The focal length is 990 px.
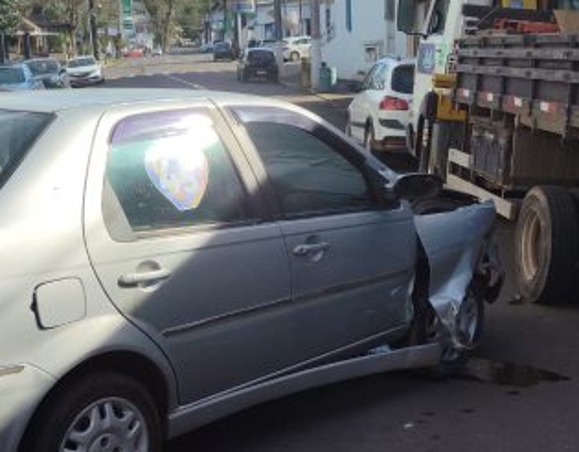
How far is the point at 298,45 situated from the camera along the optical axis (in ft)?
202

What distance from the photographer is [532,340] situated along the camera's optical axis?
599cm

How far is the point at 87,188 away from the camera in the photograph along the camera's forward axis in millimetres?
3600

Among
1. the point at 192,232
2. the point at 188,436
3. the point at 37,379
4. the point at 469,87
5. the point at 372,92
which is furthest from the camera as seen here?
the point at 372,92

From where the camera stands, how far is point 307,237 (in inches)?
171

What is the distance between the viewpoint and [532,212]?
22.5ft

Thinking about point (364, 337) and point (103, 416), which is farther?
point (364, 337)

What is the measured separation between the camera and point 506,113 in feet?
25.4

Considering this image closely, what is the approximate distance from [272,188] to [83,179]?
97cm

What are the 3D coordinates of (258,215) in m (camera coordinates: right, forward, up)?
(-0.13, 4.19, 0.04)

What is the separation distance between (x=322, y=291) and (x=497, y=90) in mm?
3951

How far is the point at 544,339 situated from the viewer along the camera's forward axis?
6017 millimetres

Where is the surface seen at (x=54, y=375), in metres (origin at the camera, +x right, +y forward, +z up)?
(-0.78, 3.31, -0.50)

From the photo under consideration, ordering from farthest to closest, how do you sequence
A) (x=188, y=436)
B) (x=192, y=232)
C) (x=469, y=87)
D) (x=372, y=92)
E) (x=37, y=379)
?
(x=372, y=92), (x=469, y=87), (x=188, y=436), (x=192, y=232), (x=37, y=379)

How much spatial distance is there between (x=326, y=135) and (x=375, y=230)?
0.52m

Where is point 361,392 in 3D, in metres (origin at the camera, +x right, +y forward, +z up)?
(0.37, 5.10, -0.86)

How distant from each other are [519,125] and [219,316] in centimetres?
433

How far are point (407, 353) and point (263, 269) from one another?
1.13 metres

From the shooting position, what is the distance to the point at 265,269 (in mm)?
4138

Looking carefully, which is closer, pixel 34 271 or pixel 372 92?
pixel 34 271

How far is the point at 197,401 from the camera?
3.92 m

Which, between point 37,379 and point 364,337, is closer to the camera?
point 37,379

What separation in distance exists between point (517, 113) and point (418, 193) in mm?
2675
